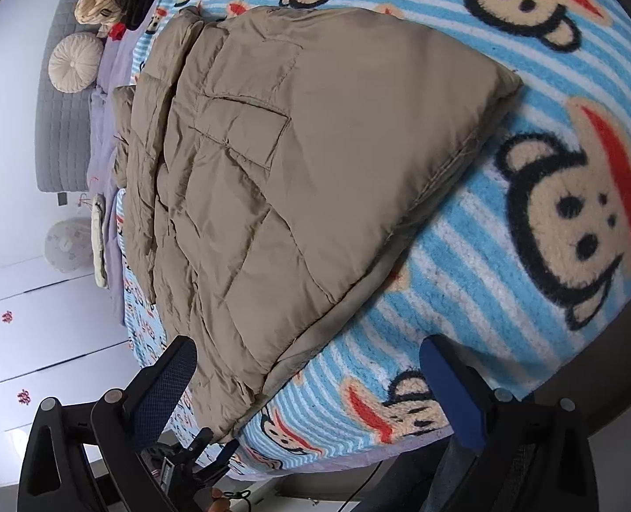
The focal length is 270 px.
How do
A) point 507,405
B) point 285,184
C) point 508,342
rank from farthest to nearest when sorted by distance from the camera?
1. point 285,184
2. point 508,342
3. point 507,405

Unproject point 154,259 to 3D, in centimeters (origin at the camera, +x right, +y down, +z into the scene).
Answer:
(-28.2, 0.5, 41.6)

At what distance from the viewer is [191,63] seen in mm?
208

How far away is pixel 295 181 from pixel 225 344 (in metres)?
0.15

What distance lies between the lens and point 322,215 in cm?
11.7

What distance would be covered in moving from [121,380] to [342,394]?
6.818ft

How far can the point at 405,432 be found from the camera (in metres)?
0.13

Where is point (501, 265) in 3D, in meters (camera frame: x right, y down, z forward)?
(0.065, 0.003, 0.078)

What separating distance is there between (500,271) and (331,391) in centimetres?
11.9

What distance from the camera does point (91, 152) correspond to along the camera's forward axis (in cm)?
112.0

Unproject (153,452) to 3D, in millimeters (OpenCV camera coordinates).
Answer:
(-233, 285, 259)

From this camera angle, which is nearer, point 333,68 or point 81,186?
point 333,68

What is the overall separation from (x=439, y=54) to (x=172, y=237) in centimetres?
33.6

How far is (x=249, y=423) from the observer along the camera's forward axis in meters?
0.27

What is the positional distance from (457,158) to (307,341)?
115 millimetres

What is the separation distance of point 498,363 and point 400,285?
2.18 inches

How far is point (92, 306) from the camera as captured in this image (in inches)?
64.30

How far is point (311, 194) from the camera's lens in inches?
4.78

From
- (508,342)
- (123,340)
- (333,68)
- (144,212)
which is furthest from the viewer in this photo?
(123,340)

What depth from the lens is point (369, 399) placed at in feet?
0.45

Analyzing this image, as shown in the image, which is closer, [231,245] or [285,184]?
[285,184]

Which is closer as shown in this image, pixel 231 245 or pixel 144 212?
pixel 231 245

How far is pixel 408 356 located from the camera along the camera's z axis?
0.379ft
